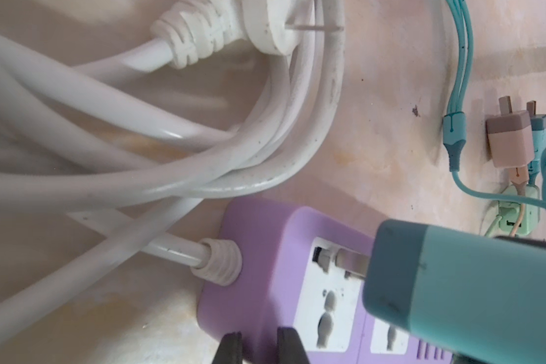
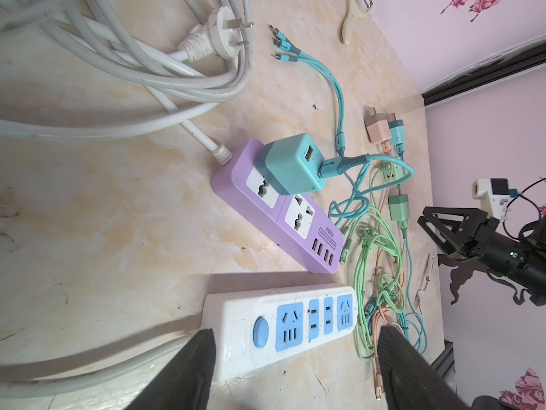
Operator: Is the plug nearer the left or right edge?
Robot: right
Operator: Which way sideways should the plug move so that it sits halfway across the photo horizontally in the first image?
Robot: left
